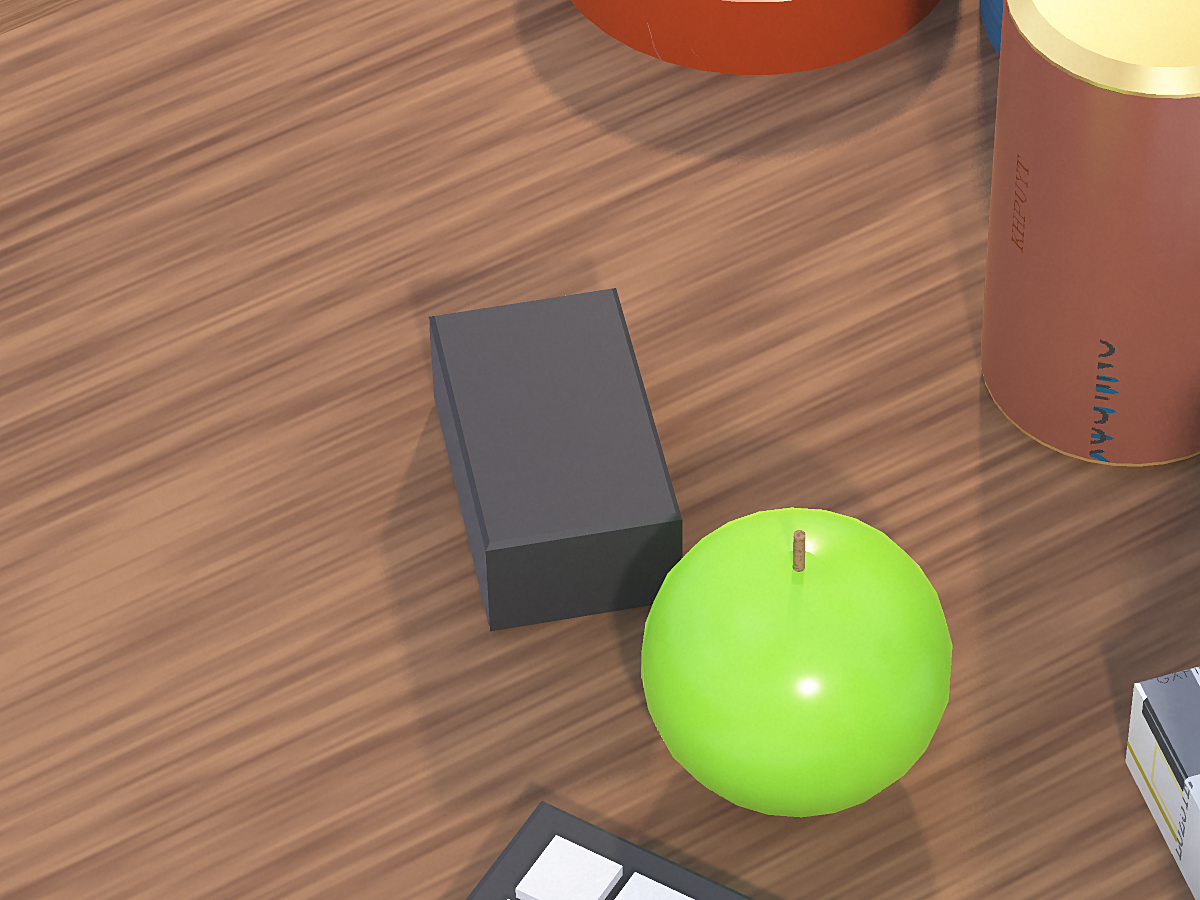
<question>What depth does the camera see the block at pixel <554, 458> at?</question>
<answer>Estimated at 95.6 cm.</answer>
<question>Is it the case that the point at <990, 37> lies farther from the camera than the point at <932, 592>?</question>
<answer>yes</answer>
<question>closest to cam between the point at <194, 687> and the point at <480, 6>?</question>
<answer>I'd say the point at <194, 687>.</answer>
